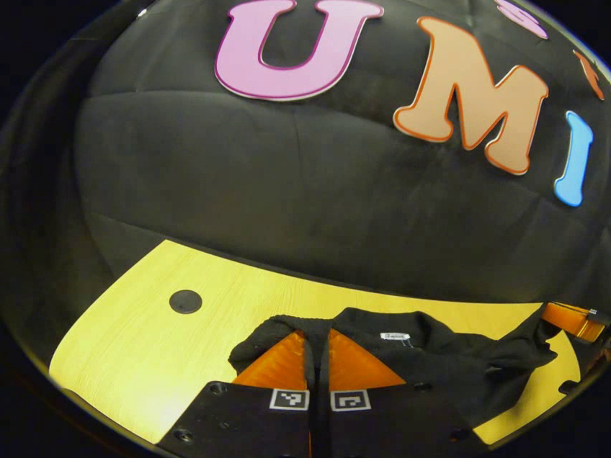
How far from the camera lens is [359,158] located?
33.8 cm

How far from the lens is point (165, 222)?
39.8cm

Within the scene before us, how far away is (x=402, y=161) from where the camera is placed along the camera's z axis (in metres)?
0.331

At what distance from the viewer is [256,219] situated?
0.389m

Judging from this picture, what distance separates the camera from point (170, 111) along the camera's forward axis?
0.324 meters

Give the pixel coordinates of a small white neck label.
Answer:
[395,336]

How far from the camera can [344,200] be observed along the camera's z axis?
0.368 m

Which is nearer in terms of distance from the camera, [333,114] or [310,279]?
[333,114]

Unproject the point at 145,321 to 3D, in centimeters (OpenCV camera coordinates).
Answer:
(-21.0, 13.7, 22.0)

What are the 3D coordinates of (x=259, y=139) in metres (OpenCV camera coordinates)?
(-0.076, -0.163, 0.338)

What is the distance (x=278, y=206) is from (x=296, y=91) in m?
0.220

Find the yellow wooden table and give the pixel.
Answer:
(148, 348)

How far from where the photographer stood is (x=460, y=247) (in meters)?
0.378

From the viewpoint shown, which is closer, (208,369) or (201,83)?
(208,369)

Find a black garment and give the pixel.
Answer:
[451,363]

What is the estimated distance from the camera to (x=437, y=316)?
1.167 feet

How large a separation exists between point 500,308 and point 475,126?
50.0 cm

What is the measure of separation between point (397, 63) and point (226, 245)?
1.566ft

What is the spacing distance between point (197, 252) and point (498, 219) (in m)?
0.582

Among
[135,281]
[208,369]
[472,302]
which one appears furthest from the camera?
[472,302]
